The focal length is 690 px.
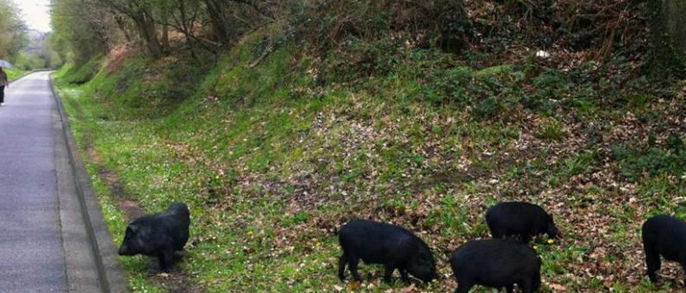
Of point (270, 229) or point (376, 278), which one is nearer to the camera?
point (376, 278)

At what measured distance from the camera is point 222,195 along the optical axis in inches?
469

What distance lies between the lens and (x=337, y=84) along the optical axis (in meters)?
15.4

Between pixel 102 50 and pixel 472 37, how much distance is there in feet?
170

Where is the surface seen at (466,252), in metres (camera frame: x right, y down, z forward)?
(1.15, 0.99, 6.38)

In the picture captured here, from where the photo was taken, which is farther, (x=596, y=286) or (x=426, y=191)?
(x=426, y=191)

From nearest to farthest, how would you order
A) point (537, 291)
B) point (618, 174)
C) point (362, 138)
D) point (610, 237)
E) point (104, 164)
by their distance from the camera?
1. point (537, 291)
2. point (610, 237)
3. point (618, 174)
4. point (362, 138)
5. point (104, 164)

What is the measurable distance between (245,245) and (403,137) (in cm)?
400

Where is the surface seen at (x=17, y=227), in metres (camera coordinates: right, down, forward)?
(-4.83, 1.21, 10.20)

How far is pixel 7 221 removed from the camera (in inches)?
414

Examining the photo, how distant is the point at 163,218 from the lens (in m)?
8.43

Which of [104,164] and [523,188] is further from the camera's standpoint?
[104,164]

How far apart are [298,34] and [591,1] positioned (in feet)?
24.8

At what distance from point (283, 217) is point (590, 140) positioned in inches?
199

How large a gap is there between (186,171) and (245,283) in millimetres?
6821

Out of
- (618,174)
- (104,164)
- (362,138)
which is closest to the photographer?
(618,174)

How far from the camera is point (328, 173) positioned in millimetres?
11617

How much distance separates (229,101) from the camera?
1934 cm

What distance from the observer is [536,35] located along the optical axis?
15.5 m

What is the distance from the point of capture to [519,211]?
25.7 feet

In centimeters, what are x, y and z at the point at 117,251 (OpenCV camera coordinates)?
(-294, 137, 896)

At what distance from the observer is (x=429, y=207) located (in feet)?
31.2

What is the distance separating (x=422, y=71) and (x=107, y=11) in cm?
2718
